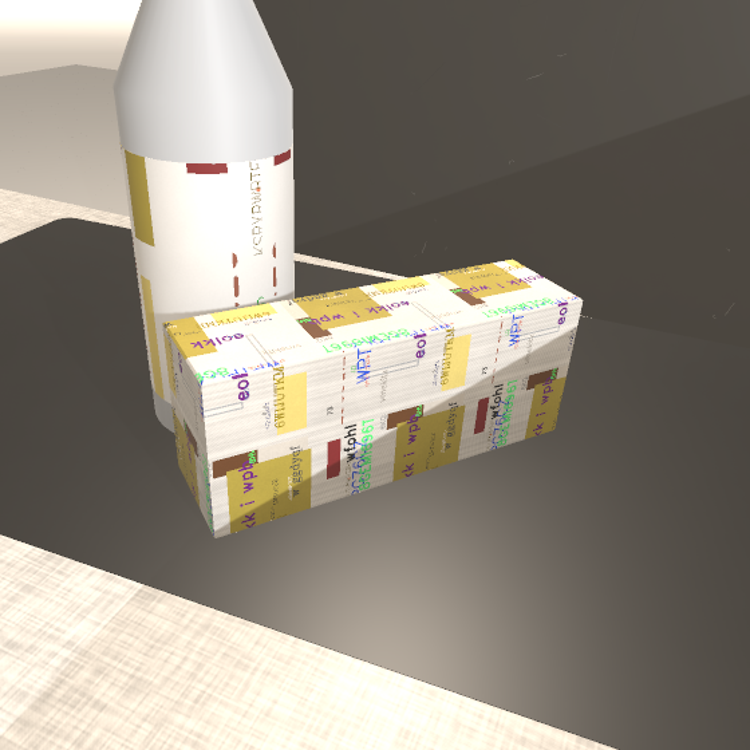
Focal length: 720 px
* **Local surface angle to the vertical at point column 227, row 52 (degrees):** 25 deg
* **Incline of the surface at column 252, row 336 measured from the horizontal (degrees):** 0 deg
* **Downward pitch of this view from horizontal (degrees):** 31 deg
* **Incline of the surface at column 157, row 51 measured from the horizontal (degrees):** 64 deg
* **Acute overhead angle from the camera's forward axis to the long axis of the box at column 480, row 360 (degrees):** 59 deg
